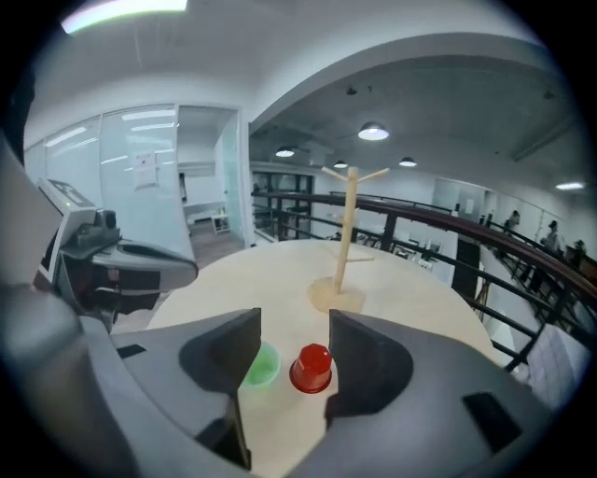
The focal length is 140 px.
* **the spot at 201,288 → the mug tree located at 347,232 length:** 46 cm
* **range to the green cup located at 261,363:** 19 cm
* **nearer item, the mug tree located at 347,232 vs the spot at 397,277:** The mug tree located at 347,232
